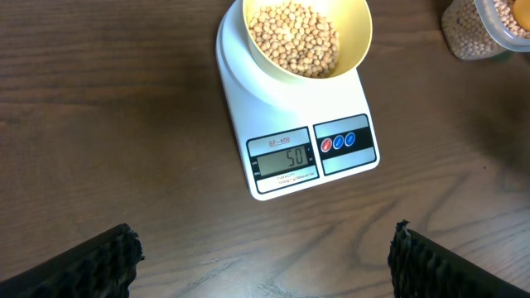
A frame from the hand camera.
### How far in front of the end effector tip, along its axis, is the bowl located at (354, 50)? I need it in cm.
Approximately 19.9 cm.

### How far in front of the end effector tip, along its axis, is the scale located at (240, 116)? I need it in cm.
Approximately 18.0 cm.

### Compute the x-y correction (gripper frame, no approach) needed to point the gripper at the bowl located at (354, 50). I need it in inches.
3.3 in to the right, then 1.7 in up.

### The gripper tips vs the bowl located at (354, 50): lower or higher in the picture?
Lower.

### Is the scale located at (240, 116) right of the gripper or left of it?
Left.

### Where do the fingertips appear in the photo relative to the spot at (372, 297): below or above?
Above.

